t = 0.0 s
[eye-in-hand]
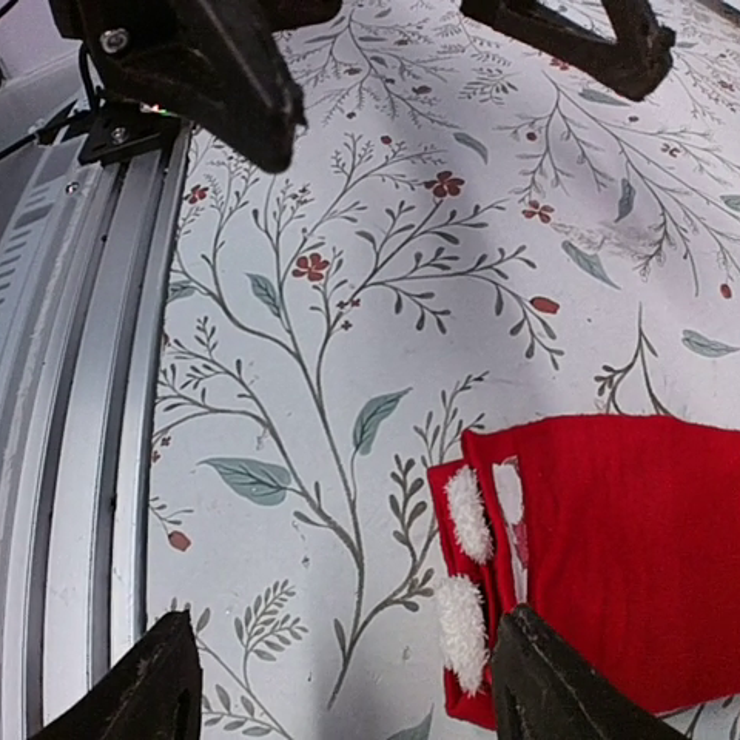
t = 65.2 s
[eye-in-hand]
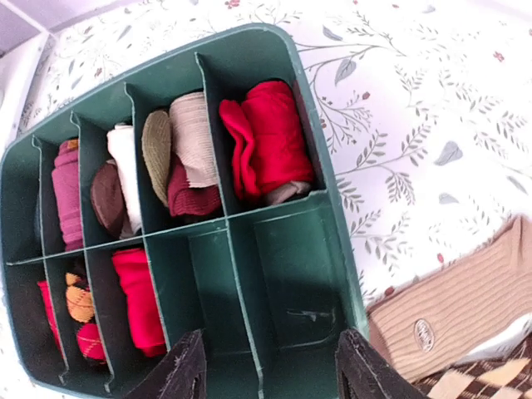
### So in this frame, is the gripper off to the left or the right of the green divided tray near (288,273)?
left

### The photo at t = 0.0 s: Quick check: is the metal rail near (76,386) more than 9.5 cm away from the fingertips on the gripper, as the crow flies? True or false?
true

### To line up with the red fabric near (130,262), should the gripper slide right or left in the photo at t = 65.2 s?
left

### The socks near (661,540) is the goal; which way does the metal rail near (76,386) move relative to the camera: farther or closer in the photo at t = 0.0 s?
closer

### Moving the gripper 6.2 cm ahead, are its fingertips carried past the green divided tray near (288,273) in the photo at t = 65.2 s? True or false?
false

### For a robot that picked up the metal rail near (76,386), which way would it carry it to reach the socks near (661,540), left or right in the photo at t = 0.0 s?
right

